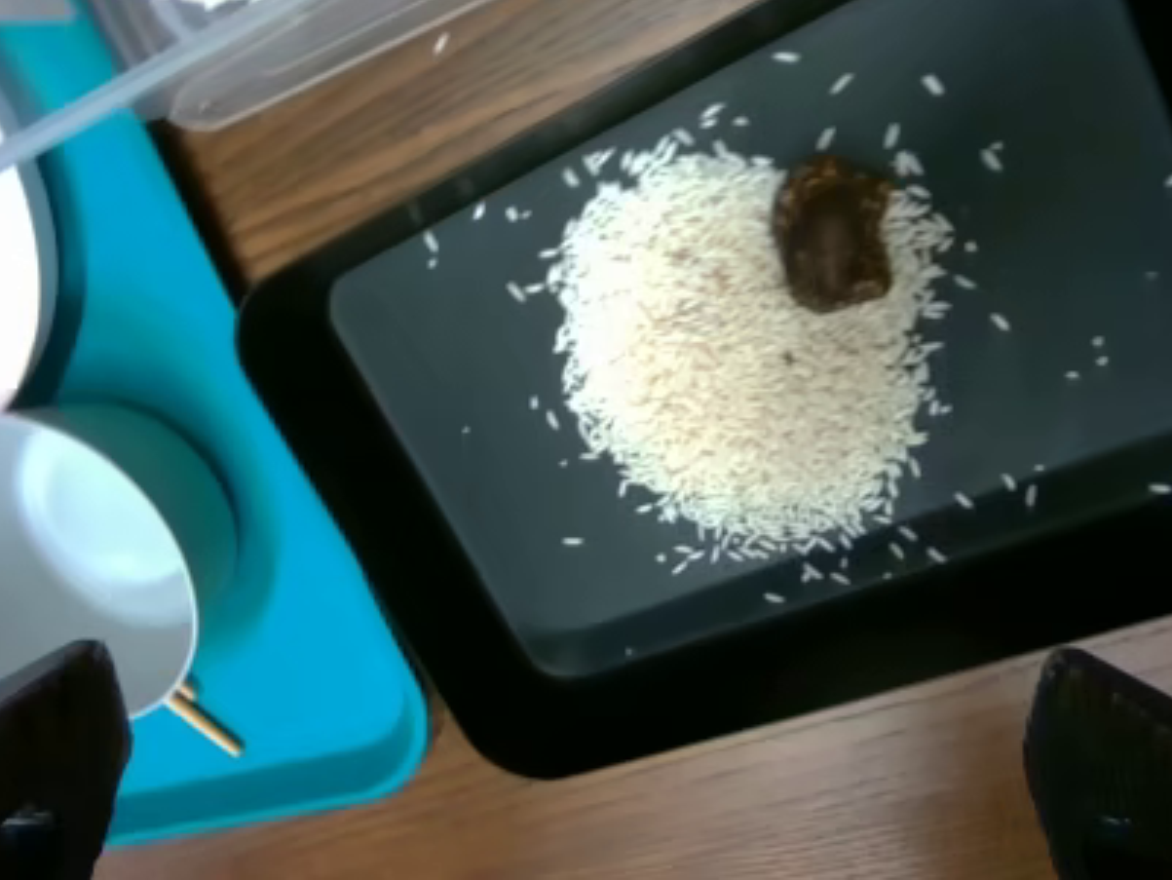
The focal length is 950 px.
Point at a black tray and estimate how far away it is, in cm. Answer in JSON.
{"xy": [600, 659], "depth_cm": 33.8}
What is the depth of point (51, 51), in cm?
31.1
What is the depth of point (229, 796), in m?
0.402
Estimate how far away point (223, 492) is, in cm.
34.8
